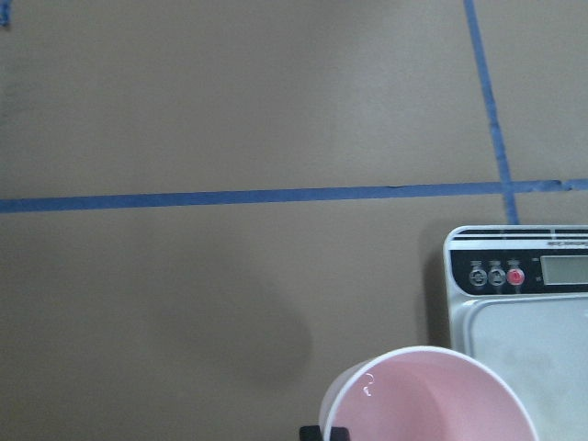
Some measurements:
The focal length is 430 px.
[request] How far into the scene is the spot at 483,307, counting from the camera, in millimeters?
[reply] 298 mm
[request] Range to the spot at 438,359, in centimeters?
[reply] 20.7 cm
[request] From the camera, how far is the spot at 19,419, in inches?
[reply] 10.8 in
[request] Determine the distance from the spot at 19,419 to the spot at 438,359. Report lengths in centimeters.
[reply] 26.3 cm
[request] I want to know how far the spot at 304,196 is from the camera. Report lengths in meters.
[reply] 0.330 m
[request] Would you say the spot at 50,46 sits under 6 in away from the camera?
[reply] No
